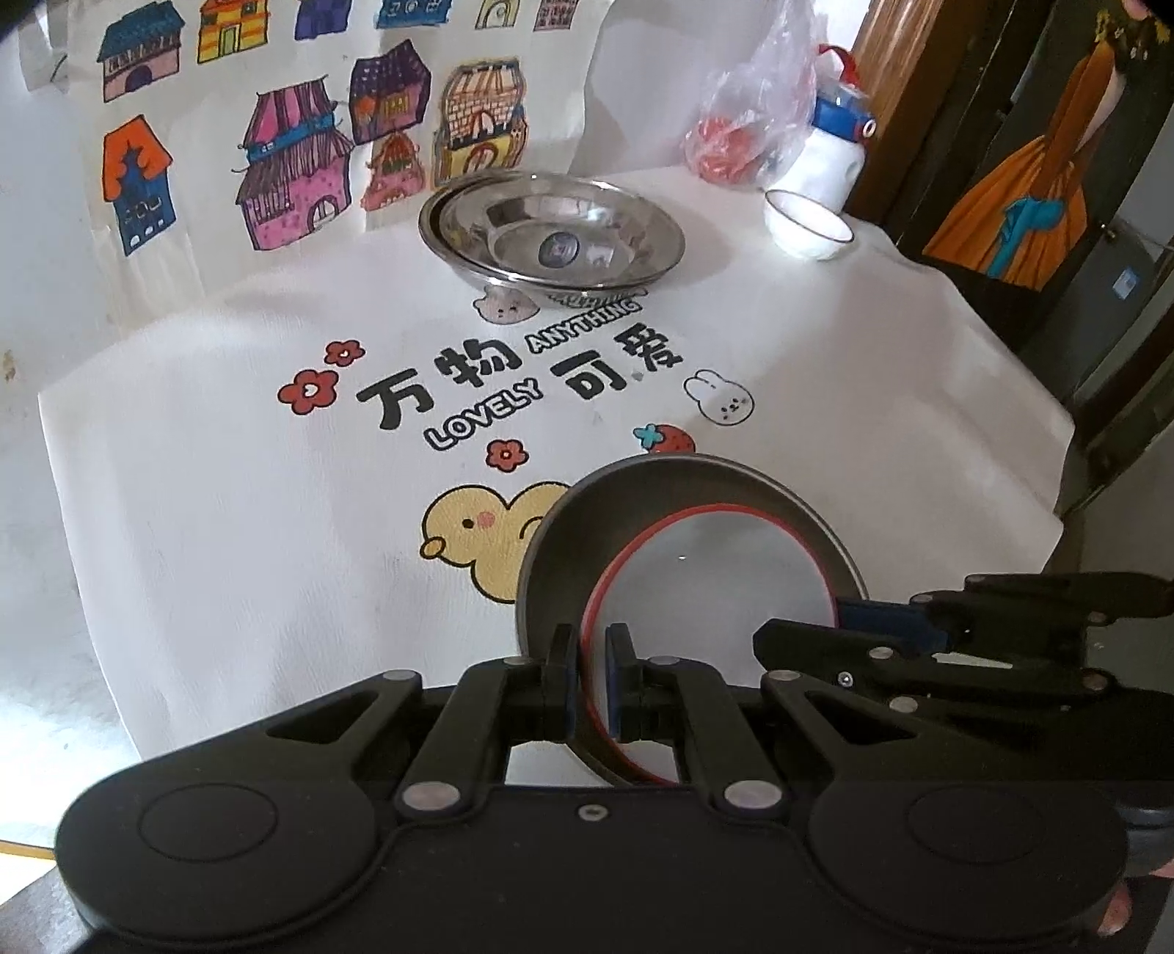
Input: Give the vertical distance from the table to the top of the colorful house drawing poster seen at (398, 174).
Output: 63 mm
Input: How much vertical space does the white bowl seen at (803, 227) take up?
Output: 37 mm
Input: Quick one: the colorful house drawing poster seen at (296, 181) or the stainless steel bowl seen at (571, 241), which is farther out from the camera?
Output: the stainless steel bowl
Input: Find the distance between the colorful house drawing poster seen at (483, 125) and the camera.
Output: 323 mm
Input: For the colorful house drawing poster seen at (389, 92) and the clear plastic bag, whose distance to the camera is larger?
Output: the clear plastic bag
